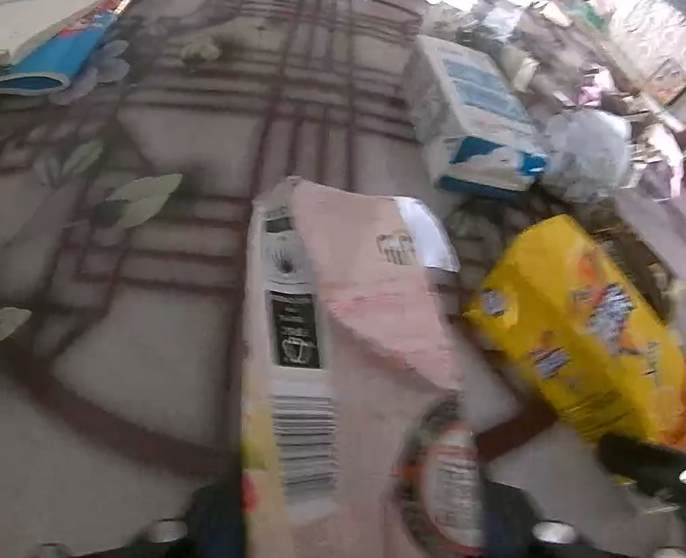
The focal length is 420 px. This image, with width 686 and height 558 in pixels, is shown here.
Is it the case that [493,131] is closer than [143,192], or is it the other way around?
[143,192]

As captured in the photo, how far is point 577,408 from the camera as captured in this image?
5.74 inches

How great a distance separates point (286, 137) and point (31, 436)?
0.560ft

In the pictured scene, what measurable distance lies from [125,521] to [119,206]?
122mm

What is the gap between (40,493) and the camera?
9.5cm

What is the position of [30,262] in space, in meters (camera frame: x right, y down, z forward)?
(-0.125, -0.012, 0.136)

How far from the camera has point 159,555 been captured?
62mm

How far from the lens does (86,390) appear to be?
0.386ft

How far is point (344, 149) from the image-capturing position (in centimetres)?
20.7

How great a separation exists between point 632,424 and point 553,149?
0.143 metres

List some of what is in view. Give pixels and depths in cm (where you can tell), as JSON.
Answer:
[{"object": "patterned worktop", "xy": [101, 435], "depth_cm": 11.2}, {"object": "crumpled pink carton", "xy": [355, 380]}]

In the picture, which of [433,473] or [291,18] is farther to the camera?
[291,18]

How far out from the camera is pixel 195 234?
160 millimetres

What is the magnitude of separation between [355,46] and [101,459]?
0.974 ft

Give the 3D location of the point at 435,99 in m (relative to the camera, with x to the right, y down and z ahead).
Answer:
(0.047, -0.097, 0.206)

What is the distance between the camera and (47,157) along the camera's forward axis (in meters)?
0.165

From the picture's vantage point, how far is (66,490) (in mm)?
99

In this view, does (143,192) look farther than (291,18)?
No
